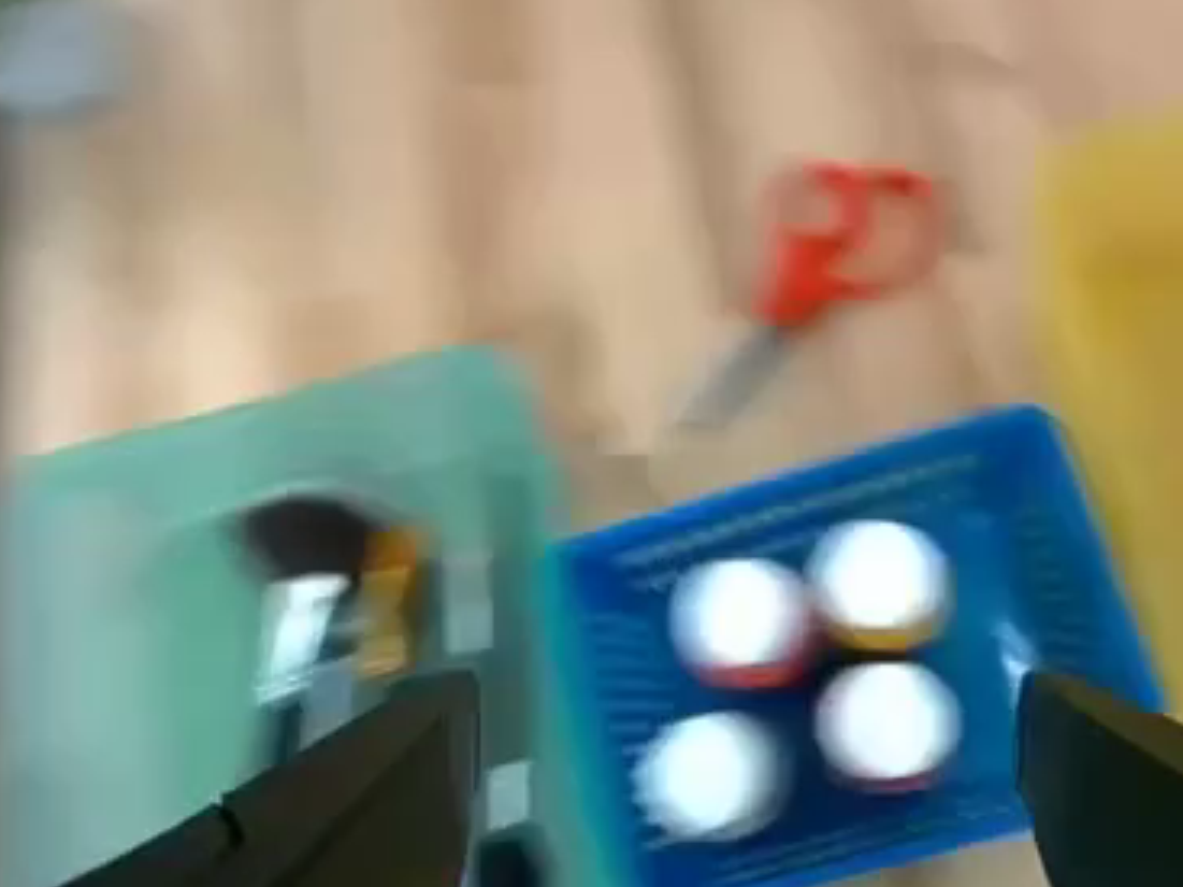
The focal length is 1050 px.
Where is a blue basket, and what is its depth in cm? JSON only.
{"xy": [975, 475], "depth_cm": 32.9}
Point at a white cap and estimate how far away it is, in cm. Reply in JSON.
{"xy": [888, 714], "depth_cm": 24.2}
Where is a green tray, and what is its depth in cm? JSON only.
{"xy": [120, 727], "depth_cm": 38.9}
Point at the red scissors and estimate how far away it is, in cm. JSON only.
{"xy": [852, 211], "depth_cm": 38.1}
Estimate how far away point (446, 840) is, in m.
0.09
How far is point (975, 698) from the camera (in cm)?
33.5
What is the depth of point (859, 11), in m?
0.40
